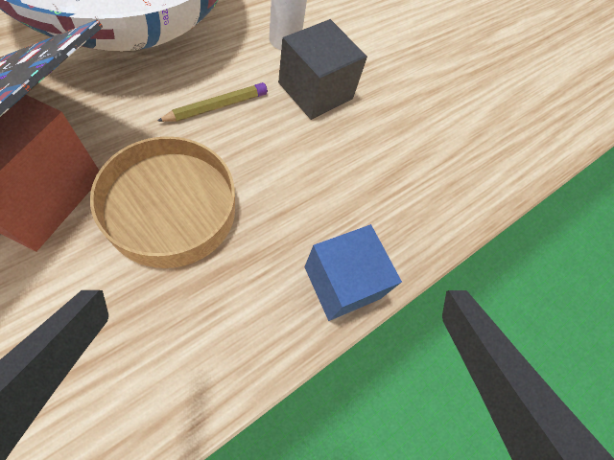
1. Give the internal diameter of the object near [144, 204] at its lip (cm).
9.0 cm
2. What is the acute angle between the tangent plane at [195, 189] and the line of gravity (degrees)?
90°
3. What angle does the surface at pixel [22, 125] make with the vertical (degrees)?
90°
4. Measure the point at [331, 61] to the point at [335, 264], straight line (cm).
16.8 cm
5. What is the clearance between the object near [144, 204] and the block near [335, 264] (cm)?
6.1 cm
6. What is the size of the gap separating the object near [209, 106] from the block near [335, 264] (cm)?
15.7 cm
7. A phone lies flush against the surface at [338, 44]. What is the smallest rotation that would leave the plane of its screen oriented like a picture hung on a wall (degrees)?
90°
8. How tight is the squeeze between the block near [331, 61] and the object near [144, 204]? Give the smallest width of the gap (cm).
9.6 cm
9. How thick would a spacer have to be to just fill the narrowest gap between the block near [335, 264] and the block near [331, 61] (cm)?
12.5 cm
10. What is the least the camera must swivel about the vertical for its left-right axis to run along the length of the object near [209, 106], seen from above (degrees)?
29°
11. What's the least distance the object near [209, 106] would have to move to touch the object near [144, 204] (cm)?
3.2 cm
